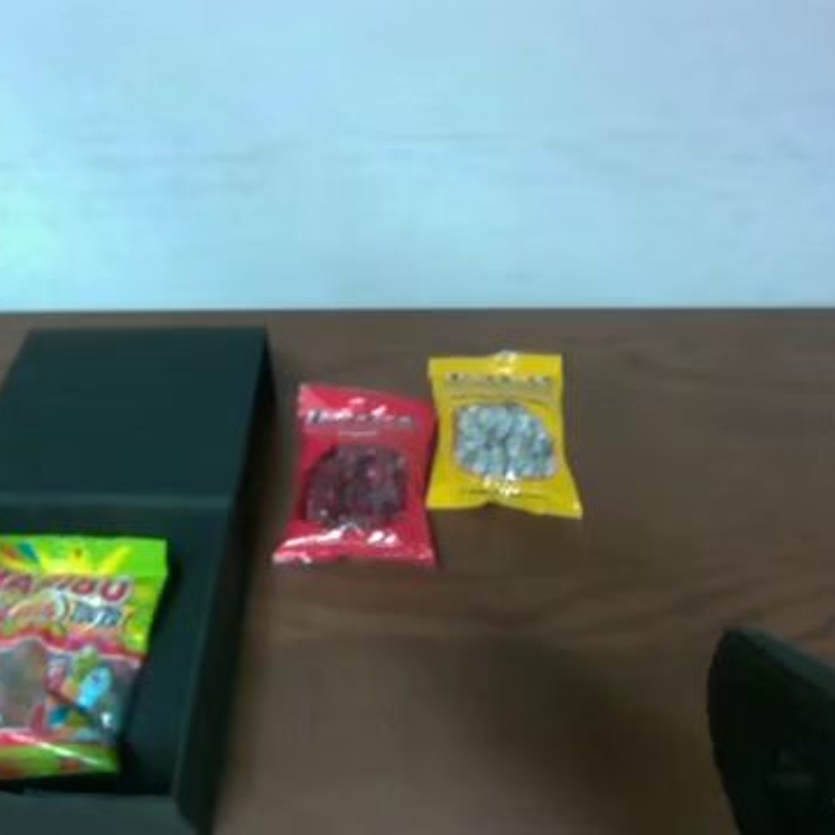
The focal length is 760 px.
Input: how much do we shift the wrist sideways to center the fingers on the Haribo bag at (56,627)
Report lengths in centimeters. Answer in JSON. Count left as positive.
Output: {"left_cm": 18.2}
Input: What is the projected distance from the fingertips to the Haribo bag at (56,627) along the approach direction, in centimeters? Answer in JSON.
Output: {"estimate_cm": 31.6}
